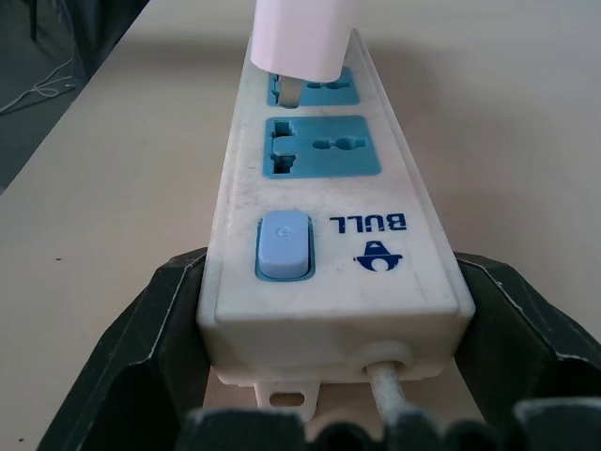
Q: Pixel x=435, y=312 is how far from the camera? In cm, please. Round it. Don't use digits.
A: Seven centimetres.
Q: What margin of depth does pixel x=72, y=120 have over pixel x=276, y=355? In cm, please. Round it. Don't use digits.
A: Twelve centimetres.
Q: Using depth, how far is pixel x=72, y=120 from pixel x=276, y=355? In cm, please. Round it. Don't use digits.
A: Nineteen centimetres.
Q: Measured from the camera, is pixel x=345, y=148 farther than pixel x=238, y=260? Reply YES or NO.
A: YES.
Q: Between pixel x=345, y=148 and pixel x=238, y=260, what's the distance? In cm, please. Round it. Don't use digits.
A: Five centimetres.
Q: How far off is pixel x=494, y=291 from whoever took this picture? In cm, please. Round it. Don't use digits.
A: Seven centimetres.
